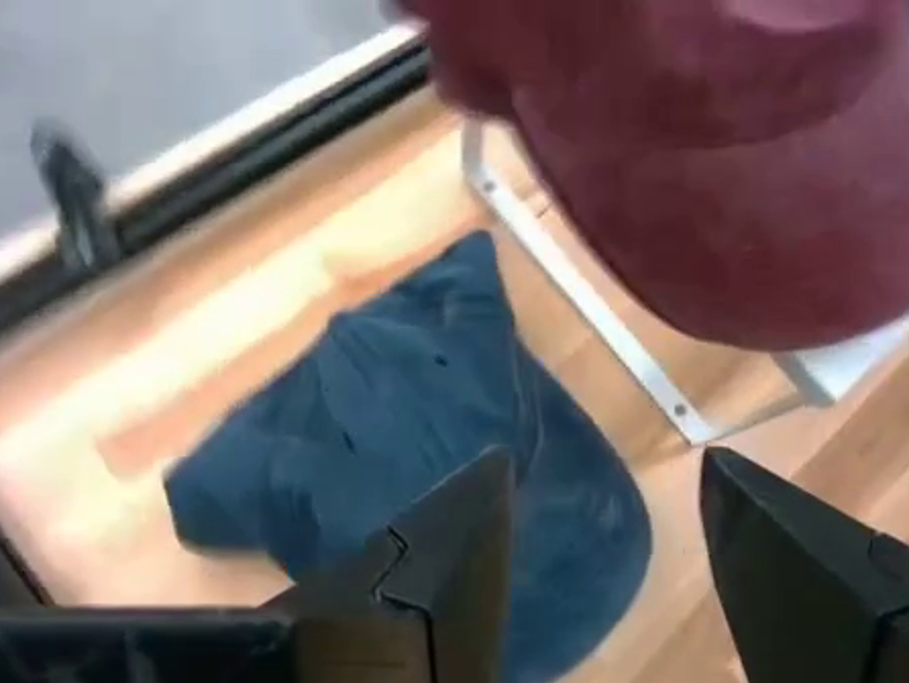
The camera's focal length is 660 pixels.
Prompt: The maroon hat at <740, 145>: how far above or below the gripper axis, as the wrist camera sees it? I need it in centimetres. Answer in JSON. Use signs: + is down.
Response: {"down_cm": -5.2}

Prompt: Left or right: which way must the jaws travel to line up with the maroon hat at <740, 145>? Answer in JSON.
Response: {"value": "right"}

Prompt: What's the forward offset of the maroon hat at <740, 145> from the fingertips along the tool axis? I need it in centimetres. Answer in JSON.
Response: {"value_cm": 13.7}

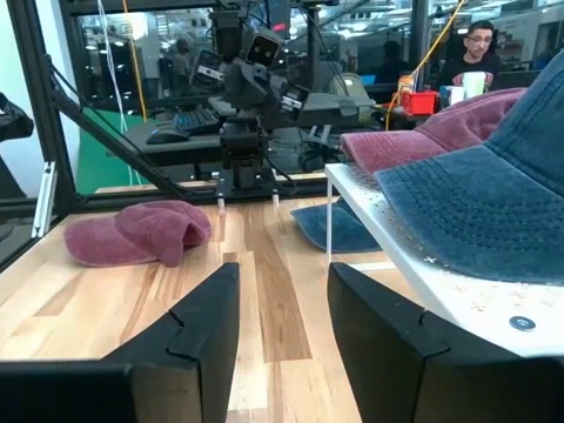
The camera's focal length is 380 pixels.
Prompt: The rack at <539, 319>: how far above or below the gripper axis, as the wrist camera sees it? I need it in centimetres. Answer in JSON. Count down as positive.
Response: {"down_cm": 4.6}

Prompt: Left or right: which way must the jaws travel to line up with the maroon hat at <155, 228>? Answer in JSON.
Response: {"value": "left"}

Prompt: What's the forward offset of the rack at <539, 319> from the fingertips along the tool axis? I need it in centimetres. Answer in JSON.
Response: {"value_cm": 4.3}

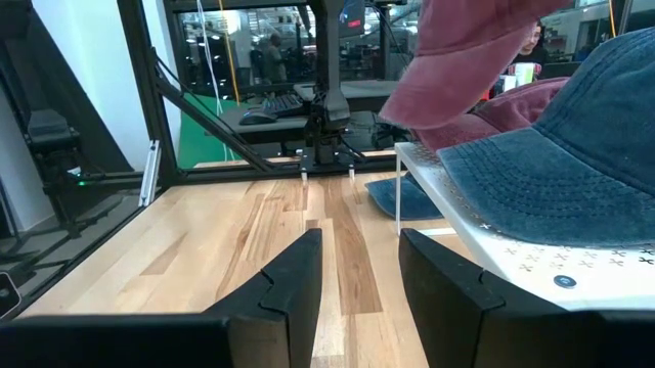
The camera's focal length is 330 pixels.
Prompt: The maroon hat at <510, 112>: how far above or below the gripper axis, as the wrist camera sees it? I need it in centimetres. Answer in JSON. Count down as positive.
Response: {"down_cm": -0.7}

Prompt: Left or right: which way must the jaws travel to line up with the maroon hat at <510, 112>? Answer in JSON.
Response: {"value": "right"}

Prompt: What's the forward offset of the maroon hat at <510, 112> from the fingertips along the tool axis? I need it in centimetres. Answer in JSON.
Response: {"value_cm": 24.5}

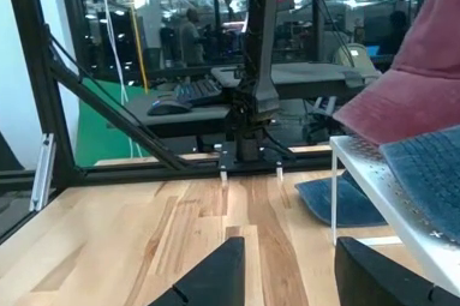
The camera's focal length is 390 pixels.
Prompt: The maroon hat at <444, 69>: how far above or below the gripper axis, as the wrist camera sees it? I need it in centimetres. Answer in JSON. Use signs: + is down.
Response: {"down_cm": -3.2}

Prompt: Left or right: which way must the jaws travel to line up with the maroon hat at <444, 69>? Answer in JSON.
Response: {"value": "right"}

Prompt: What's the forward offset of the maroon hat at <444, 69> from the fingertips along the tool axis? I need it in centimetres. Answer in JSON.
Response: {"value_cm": 27.4}

